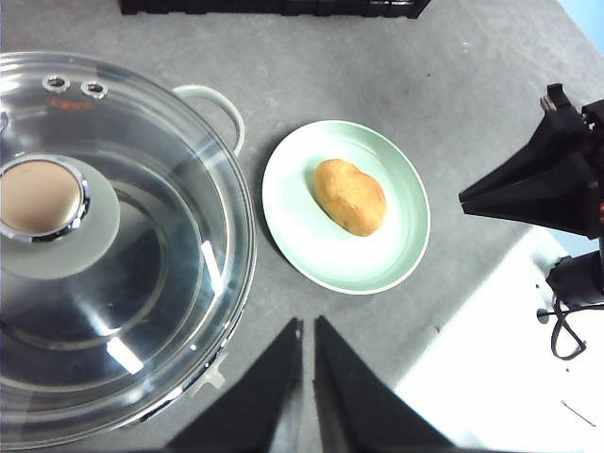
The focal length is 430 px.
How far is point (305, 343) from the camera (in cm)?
11.0
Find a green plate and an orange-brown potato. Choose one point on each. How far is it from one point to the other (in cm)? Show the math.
Green plate: pixel (293, 232), depth ≈ 46.7 cm
Orange-brown potato: pixel (349, 196), depth ≈ 44.9 cm
Difference in the image plane ≈ 7.0 cm
Depth difference = 46.7 − 44.9 = 1.8 cm
Total distance = √(difference in the image plane² + depth difference²) = √(7.0² + 1.8²) = 7.2 cm
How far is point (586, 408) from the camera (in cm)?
52.2
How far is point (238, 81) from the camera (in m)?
0.502
